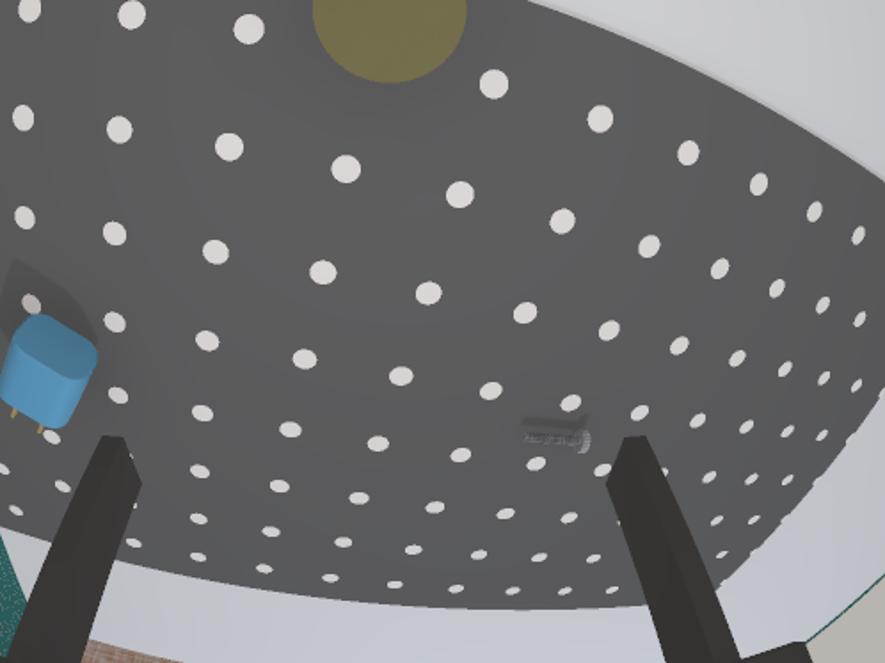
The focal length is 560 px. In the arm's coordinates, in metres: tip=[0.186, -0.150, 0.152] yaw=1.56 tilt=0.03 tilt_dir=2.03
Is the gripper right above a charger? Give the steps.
Charger: at (47, 370)
Going straight down, the gripper lands at: (367, 262)
Offset right in the image ≈ -0.108 m
Offset up in the image ≈ -0.025 m
Image right, in the arm's axes = (cos(yaw), sin(yaw)) = (cos(1.56), sin(1.56)) = (0.011, 1.000)
Image up, in the arm's axes = (-sin(yaw), cos(yaw)) = (-1.000, 0.011)
Move = offset right · image right + offset up · image up = -0.108 · (0.011, 1.000) + (-0.025) · (-1.000, 0.011) = (0.024, -0.108) m
Target = tip + move = (0.186, -0.150) + (0.024, -0.108) = (0.210, -0.258) m
Length of the move = √(0.024² + (-0.108)²) = 0.111 m
Lined up (within 0.02 m)? 0.111 ≥ 0.02, so no
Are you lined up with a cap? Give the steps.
Cap: at (390, 9)
Going straight down, the gripper lands at: (367, 262)
Offset right in the image ≈ 0.005 m
Offset up in the image ≈ 0.076 m
Image right, in the arm's axes = (cos(yaw), sin(yaw)) = (cos(1.56), sin(1.56)) = (0.011, 1.000)
Image up, in the arm's axes = (-sin(yaw), cos(yaw)) = (-1.000, 0.011)
Move = offset right · image right + offset up · image up = 0.005 · (0.011, 1.000) + 0.076 · (-1.000, 0.011) = (-0.076, 0.006) m
Target = tip + move = (0.186, -0.150) + (-0.076, 0.006) = (0.110, -0.144) m
Length of the move = √((-0.076)² + 0.006²) = 0.076 m
Lined up (within 0.02 m)? 0.076 ≥ 0.02, so no
